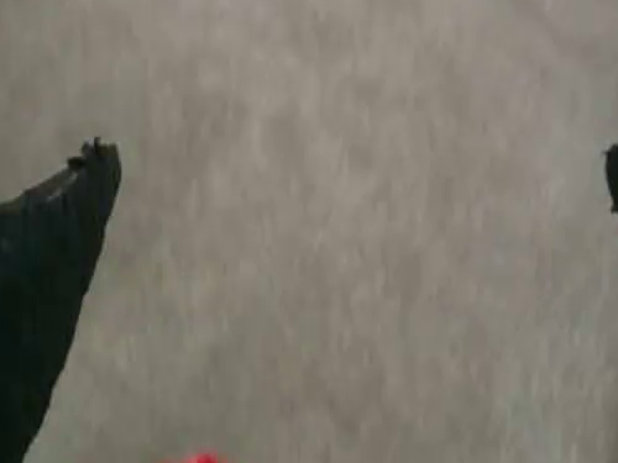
what depth is the point at (429, 153) at
[A] 504 mm
[B] 816 mm
A
Check whether the distance from the camera to the point at (303, 83) exceeds 200 mm.
[A] No
[B] Yes
B
how about the point at (449, 162), is it farther than 1100 mm from the camera
[A] Yes
[B] No
B
Which is nearer to us in this shot, the point at (462, 322) or the point at (202, 30)?
[A] the point at (202, 30)
[B] the point at (462, 322)
B
Find the difference in distance from the camera, the point at (452, 152) versus the point at (16, 126).
[A] 172 mm
[B] 42 mm
[C] 67 mm
[D] 107 mm
D
Measure how far the point at (449, 162) and the point at (202, 30) are from each other.
[A] 331 mm
[B] 223 mm
B
